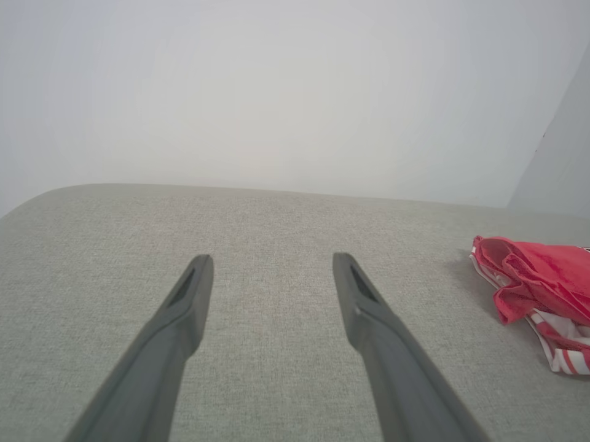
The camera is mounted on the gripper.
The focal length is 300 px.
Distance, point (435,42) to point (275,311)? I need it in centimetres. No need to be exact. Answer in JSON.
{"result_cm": 60}

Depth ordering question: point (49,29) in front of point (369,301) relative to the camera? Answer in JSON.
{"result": false}

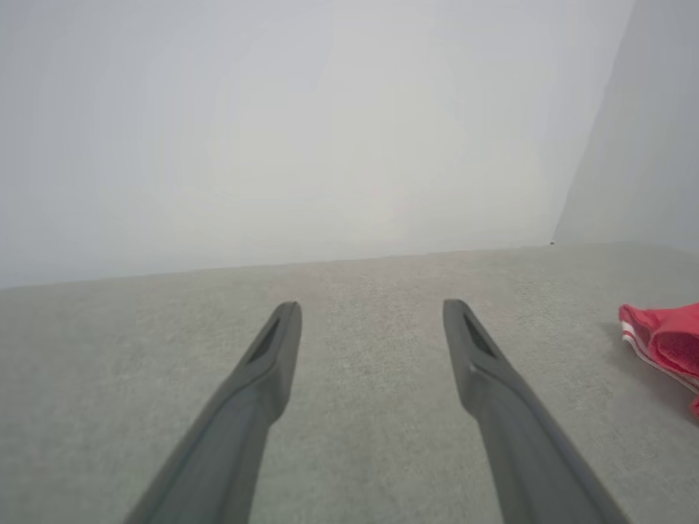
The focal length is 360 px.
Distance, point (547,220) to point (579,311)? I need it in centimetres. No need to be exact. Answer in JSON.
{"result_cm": 46}

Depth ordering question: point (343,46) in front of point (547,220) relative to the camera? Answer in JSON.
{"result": true}

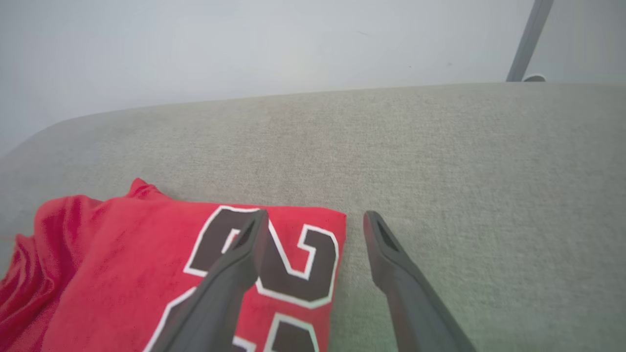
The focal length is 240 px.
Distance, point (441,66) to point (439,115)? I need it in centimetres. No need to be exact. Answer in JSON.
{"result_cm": 25}

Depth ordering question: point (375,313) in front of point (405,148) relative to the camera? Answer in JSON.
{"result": true}

